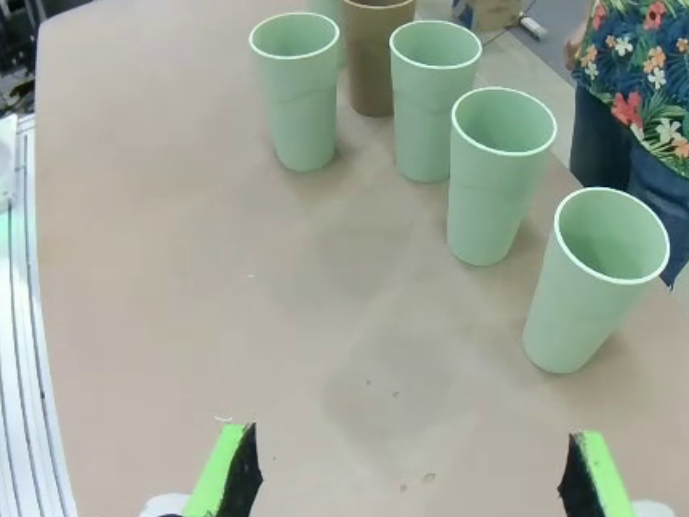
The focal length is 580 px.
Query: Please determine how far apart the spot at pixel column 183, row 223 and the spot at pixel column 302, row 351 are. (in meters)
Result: 0.208 m
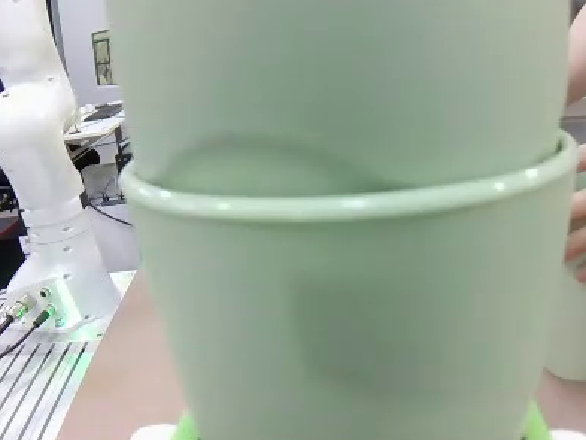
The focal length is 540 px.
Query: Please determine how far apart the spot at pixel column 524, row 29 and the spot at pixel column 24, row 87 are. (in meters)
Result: 0.790 m
